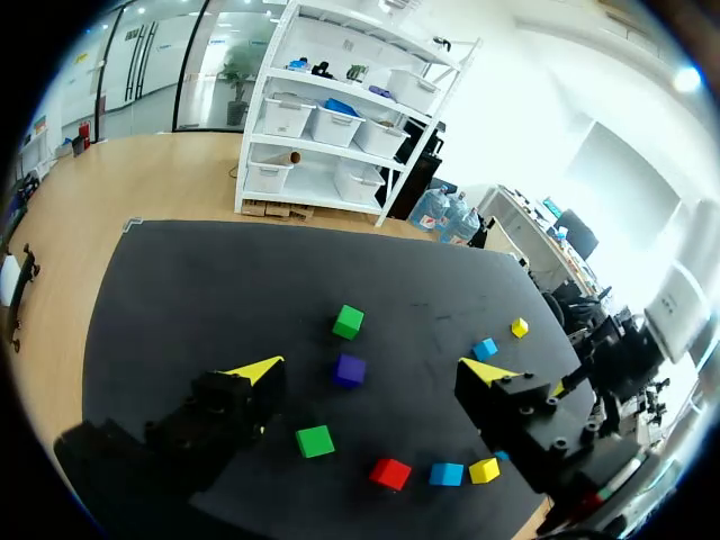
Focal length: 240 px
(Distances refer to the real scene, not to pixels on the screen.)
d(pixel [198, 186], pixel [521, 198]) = 3.360 metres
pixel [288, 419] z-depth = 0.212 metres
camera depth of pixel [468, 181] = 2.569 metres
